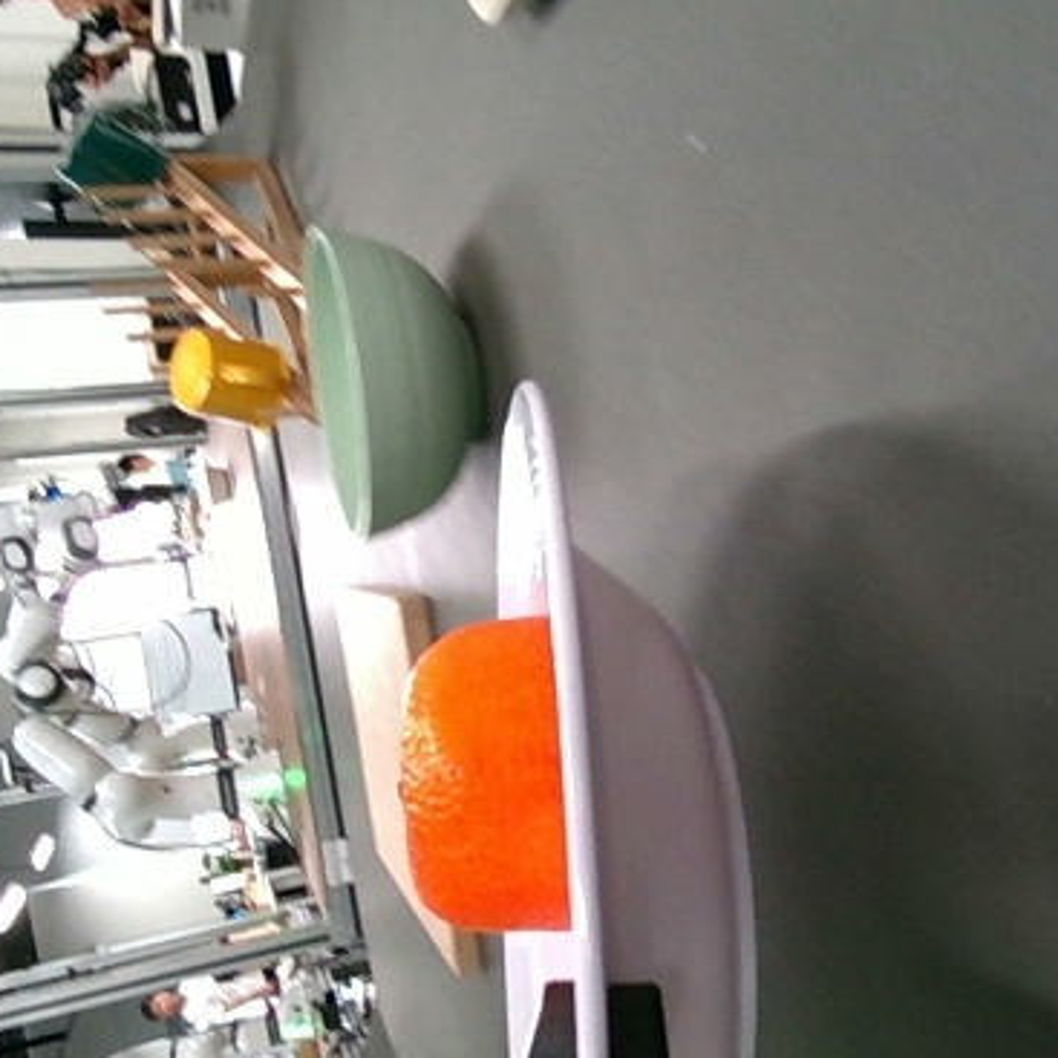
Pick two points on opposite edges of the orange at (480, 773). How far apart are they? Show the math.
Actual size ≈ 5.7 cm
Opposite edges: (469, 628), (492, 930)
Size in the image = √((492 - 469)² + (930 - 628)²) = 303 px
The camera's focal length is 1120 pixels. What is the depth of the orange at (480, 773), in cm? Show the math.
Depth = focal length · actual size / size in the image = 1120 · 5.7 / 303 = 21.1 cm
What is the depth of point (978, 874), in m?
0.21
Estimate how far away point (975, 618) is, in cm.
19.8
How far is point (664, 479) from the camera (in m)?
0.31
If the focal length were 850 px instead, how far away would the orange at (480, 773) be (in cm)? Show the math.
Depth = focal length · actual size / size in the image = 850 · 5.7 / 303 = 16.0 cm
